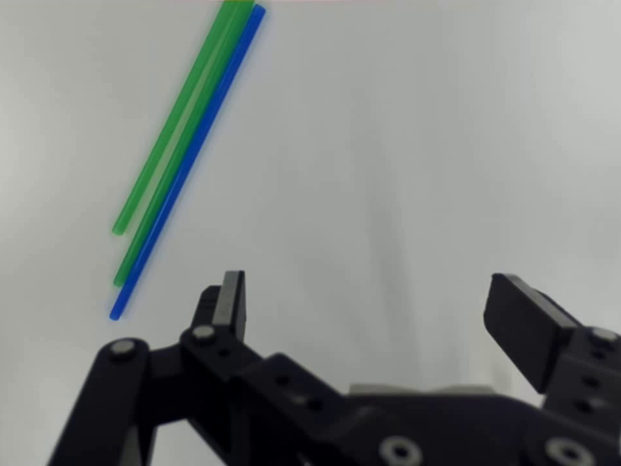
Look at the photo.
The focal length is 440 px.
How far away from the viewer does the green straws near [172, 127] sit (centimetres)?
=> 30.1 cm.
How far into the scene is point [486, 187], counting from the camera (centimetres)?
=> 32.8 cm.
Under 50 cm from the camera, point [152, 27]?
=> Yes.
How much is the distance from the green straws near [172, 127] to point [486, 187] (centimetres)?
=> 22.7 cm.
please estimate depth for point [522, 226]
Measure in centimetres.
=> 33.7 cm.
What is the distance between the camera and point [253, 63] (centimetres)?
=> 29.5 cm.
